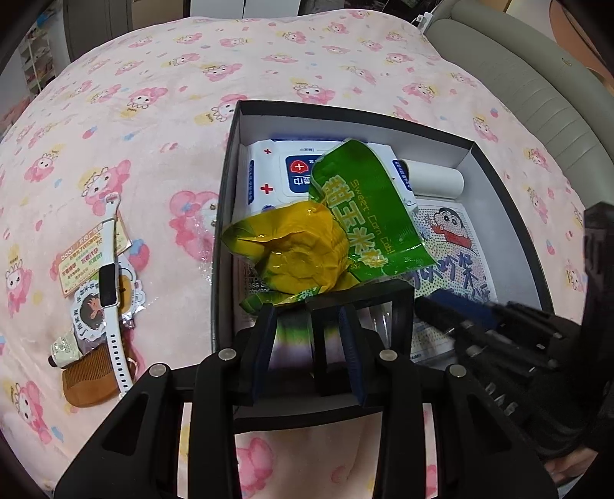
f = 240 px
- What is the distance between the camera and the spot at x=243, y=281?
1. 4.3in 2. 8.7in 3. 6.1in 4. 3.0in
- 3.
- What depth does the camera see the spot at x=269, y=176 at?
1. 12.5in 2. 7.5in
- 2.
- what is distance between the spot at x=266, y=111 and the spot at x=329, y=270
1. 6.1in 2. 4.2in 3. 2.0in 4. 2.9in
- 1.
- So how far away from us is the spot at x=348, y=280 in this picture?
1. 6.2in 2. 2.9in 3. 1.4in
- 1.
